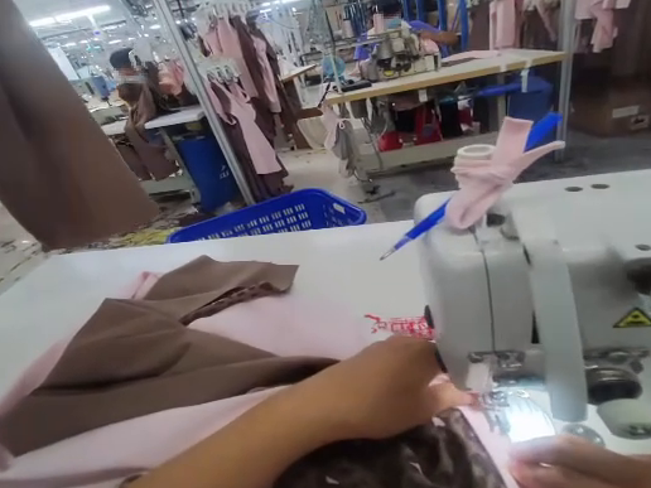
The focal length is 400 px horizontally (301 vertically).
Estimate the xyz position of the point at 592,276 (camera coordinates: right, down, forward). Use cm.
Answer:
(9.9, 1.5, 15.7)

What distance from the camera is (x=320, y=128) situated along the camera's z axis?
2.85 meters

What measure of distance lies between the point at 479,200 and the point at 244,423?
20.8cm

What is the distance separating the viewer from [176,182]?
255.9 cm

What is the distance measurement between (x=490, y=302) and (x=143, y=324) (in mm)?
282

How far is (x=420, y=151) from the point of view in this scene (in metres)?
2.31

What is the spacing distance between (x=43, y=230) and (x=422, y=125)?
192.6 cm

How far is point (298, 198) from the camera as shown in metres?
1.71

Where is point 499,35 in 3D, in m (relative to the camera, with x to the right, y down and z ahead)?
(0.936, -1.477, 1.947)

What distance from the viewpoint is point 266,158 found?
220.9 cm

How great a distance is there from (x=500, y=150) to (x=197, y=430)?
27.4cm

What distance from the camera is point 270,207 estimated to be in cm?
168.9

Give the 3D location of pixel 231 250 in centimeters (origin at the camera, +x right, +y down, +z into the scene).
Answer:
(-13.2, 0.8, 55.9)

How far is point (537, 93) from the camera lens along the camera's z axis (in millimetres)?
1831

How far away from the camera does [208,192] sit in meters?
2.21

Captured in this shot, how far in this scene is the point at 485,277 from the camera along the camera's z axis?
0.532 feet

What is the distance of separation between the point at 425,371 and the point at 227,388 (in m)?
0.14
